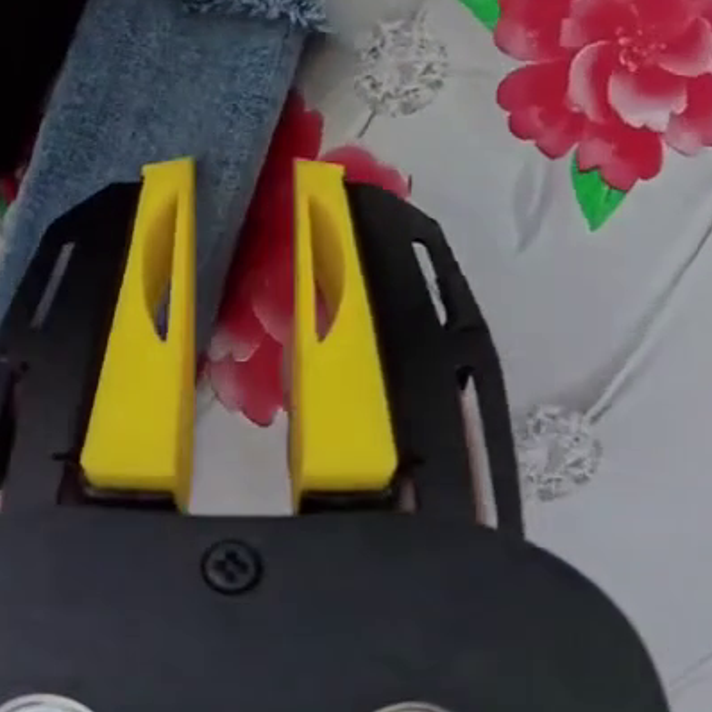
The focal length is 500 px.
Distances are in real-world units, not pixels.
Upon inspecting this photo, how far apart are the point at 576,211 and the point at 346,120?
0.269ft

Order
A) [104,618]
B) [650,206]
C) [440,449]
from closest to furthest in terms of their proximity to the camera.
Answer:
[104,618] < [440,449] < [650,206]

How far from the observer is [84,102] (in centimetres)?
15.2

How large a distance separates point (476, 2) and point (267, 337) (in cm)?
14.1

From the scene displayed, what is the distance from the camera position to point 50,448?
0.204 feet

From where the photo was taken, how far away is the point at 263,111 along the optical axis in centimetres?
14.8

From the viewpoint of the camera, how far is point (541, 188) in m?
0.14

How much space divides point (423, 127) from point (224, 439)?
148mm

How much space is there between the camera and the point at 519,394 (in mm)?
164

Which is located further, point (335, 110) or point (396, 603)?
point (335, 110)

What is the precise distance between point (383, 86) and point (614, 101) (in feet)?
0.24

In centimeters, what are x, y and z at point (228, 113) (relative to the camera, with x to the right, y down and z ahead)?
(-4.1, -8.0, 15.0)

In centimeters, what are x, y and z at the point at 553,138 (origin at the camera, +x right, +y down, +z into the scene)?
(6.2, -5.9, 13.9)

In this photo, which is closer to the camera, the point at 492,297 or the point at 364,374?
the point at 364,374

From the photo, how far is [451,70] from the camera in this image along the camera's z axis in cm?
14.3

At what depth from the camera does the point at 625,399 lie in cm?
15.2

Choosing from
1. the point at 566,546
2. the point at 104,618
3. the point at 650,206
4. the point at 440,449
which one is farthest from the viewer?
the point at 566,546

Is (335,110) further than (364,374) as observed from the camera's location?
Yes

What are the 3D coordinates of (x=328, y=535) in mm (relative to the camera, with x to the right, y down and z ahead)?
(-2, 21, 58)

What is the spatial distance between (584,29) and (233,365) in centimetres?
17.5

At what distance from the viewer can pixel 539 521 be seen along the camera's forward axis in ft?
0.56

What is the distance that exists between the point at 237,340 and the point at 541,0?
16.5cm

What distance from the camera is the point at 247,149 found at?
0.15 meters
